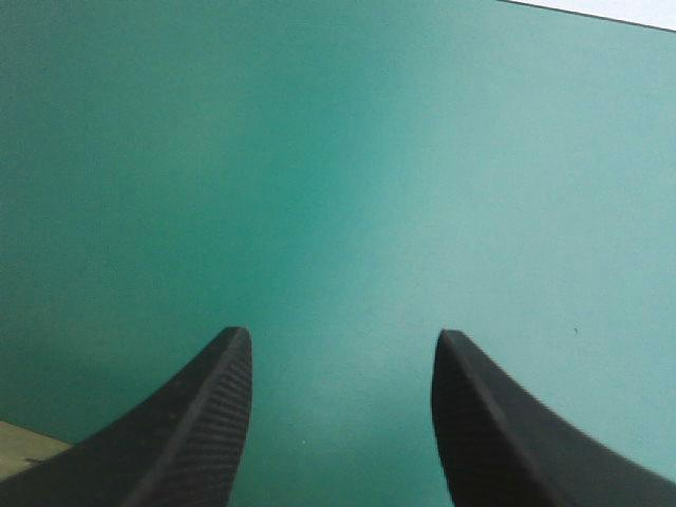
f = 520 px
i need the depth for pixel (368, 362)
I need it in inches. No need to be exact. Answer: about 12 inches
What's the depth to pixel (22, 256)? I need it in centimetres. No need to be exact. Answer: about 36 centimetres
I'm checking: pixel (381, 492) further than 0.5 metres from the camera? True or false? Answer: false
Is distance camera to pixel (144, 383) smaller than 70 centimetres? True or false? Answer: true
